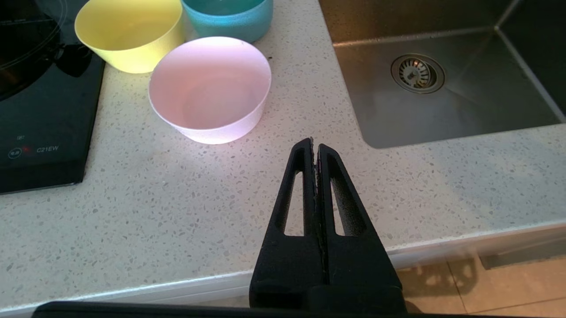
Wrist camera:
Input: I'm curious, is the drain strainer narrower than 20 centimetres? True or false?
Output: true
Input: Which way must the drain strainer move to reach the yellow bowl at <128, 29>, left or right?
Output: left
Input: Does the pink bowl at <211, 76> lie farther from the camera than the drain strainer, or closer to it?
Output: closer
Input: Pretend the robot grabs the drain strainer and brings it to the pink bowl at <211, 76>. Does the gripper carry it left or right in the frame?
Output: left
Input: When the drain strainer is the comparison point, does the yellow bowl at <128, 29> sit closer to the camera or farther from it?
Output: closer
